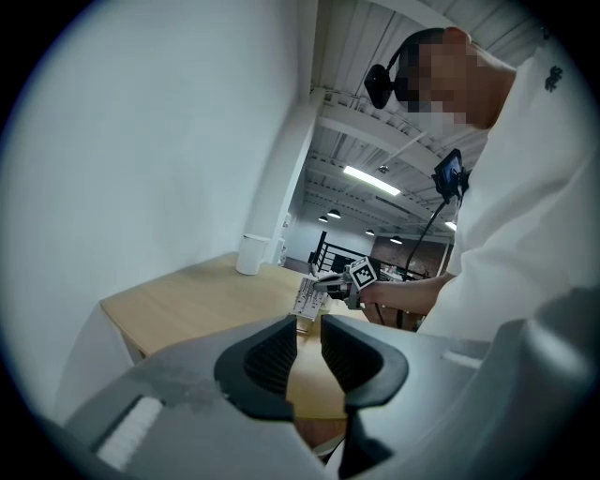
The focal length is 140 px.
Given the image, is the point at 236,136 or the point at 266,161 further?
the point at 266,161

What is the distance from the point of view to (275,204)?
4.673 ft

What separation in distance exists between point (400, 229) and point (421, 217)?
912mm

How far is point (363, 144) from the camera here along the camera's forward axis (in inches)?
85.15

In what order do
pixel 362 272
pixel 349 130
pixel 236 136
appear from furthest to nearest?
pixel 349 130 > pixel 236 136 > pixel 362 272

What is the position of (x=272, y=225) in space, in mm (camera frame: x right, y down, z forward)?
(-315, -177, 1447)

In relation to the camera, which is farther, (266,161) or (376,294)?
(266,161)

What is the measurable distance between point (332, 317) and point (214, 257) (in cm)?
99.4

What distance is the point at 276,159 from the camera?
4.468ft

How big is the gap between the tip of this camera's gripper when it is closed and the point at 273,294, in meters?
0.628

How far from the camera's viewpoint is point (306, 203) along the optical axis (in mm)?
4285

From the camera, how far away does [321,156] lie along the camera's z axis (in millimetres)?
3014

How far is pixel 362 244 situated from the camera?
427.8 centimetres

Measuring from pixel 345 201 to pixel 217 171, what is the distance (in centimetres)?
407.5

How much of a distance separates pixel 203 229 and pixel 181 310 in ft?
1.557

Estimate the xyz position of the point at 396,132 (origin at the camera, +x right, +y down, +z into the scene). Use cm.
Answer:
(133.8, -158.0, 151.6)

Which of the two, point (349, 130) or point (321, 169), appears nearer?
point (349, 130)

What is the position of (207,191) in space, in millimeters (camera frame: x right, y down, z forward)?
(-485, -260, 625)

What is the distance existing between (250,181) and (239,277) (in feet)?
2.509

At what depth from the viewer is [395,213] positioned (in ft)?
12.626

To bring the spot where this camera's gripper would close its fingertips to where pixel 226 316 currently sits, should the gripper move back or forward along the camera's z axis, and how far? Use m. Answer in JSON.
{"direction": "forward", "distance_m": 0.308}

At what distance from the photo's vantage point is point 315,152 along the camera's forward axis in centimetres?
293.1

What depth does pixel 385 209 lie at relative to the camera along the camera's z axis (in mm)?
3887

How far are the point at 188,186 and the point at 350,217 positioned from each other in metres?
4.262

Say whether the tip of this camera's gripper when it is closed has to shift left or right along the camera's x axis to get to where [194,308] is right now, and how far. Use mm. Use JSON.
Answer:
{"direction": "left", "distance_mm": 371}

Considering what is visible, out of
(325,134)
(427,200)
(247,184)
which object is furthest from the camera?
(427,200)

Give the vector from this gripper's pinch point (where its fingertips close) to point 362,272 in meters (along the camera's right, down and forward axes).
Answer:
(0.167, 0.035, 0.286)
